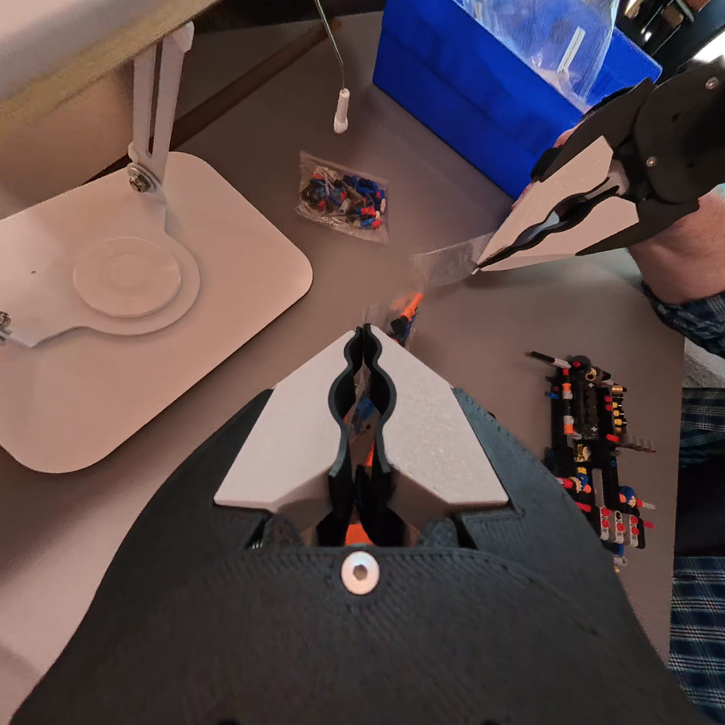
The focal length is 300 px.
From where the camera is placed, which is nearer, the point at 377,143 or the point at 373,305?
the point at 373,305

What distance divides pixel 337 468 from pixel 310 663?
34 millimetres

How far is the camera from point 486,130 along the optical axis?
334 millimetres

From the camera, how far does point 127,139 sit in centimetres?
25.3

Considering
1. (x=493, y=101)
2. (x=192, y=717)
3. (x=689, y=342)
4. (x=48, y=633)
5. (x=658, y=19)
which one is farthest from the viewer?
(x=658, y=19)

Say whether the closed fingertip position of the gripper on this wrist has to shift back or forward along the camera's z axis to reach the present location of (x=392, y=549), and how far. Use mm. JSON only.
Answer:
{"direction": "back", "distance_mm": 99}

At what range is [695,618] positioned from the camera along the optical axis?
26.8 centimetres

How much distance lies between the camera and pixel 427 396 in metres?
0.092

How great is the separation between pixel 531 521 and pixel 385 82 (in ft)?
1.530

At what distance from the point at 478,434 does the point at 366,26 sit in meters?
0.554

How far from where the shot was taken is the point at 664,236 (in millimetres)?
290

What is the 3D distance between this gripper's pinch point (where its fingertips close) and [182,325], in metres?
0.146

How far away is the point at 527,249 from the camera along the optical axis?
0.735 feet

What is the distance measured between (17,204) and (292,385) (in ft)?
0.906

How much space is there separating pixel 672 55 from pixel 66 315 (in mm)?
2286

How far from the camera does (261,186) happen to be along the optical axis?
0.910ft

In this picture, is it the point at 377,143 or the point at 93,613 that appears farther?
the point at 377,143

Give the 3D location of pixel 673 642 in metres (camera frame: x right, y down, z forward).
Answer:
(0.275, 0.247, 0.269)

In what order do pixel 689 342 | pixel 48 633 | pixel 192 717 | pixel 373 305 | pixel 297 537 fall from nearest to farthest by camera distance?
pixel 192 717 < pixel 297 537 < pixel 48 633 < pixel 373 305 < pixel 689 342

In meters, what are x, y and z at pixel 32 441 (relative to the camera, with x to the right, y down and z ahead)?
(-0.191, 0.046, 0.176)

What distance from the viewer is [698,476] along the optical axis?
0.336m

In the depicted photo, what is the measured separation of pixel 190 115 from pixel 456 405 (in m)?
0.355

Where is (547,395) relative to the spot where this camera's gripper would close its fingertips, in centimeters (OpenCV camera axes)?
(17.9, 4.7, 14.2)

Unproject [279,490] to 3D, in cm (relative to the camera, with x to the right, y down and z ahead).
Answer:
(-1.8, 2.8, 6.6)

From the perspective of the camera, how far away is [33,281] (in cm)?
19.9

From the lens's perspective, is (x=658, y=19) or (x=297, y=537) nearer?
(x=297, y=537)

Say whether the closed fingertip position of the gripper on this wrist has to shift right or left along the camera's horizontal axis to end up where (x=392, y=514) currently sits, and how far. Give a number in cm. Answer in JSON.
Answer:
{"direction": "right", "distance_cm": 2.2}
